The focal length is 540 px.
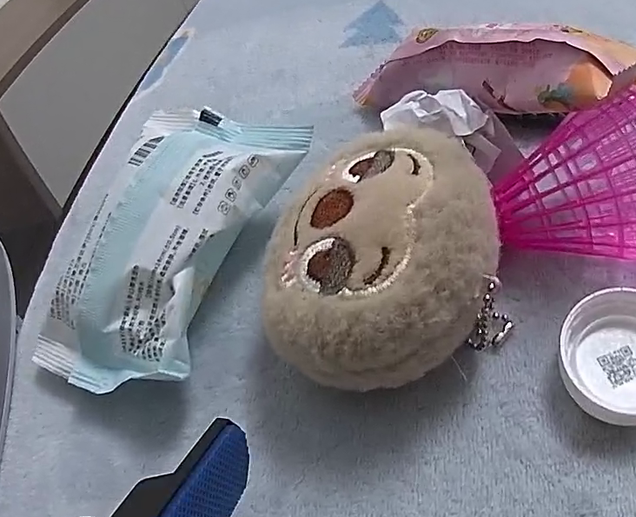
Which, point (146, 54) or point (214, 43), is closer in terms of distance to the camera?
point (214, 43)

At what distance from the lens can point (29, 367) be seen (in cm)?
18.4

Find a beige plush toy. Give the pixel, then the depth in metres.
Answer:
(382, 261), 0.124 metres

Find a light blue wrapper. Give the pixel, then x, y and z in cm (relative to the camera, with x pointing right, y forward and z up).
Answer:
(169, 261), at (-4.5, 15.8, -0.1)

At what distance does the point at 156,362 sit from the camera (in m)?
0.15

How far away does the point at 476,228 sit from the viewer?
0.413ft

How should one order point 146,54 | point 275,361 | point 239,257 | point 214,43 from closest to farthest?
point 275,361 → point 239,257 → point 214,43 → point 146,54

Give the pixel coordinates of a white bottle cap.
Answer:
(630,353)

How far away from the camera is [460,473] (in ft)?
0.42

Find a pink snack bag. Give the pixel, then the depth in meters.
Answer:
(508, 70), 0.161 meters

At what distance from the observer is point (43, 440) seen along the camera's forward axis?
163mm

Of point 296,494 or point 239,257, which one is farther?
point 239,257

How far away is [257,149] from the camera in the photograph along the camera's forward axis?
0.18 m

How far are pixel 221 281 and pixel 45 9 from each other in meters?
0.74

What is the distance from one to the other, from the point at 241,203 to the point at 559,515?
0.13m

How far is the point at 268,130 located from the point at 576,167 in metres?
0.11

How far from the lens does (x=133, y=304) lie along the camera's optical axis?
159 mm

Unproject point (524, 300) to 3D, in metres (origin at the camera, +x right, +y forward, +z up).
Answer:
(0.063, 0.154, -0.013)

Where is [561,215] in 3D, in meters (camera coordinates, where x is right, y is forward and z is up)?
(0.075, 0.152, 0.014)

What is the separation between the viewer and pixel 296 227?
144 mm

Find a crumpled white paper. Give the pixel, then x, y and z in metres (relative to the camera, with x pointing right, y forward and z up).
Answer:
(434,109), at (0.037, 0.166, 0.049)

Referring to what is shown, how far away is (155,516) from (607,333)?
0.13m
